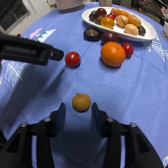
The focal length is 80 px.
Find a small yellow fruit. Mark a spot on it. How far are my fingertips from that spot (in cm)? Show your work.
Where the fingertips would meet: pixel (78, 107), depth ≈ 12.9 cm
Small yellow fruit: pixel (81, 102), depth ≈ 11.3 cm
Ahead = object depth - fingertip depth = 11.3 - 12.9 = -1.6 cm
Right of the fingertips ≈ 0.4 cm
Down from the fingertips ≈ -1.2 cm
Distance = sqrt(ahead^2 + right^2 + down^2) = sqrt((-1.6)^2 + 0.4^2 + (-1.2)^2) = 2.0 cm
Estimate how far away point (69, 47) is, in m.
0.182
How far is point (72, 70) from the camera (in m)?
0.157
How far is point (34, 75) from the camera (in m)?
0.177
